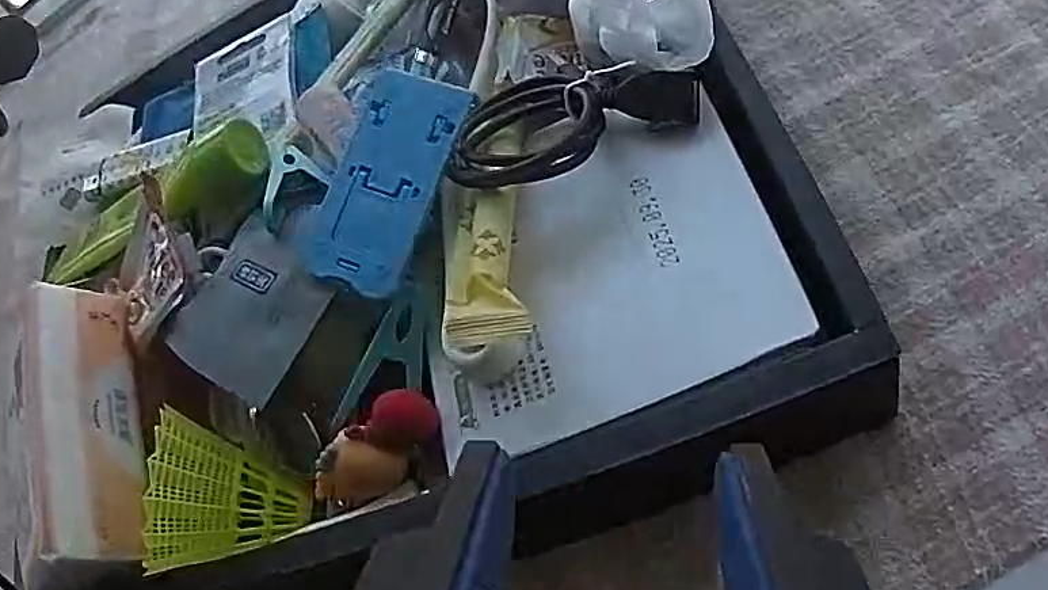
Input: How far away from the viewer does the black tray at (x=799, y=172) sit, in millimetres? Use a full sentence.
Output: Relative to the camera, the black tray at (x=799, y=172) sits at a depth of 250 millimetres.
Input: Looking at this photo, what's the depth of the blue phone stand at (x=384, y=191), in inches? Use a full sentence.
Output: In camera coordinates, the blue phone stand at (x=384, y=191) has a depth of 10.2 inches.
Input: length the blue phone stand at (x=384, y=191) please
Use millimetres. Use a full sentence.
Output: In the real world, the longest dimension of the blue phone stand at (x=384, y=191) is about 74 millimetres.
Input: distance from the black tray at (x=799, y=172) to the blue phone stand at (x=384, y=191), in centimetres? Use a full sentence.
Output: The actual distance between the black tray at (x=799, y=172) and the blue phone stand at (x=384, y=191) is close to 12.9 centimetres.
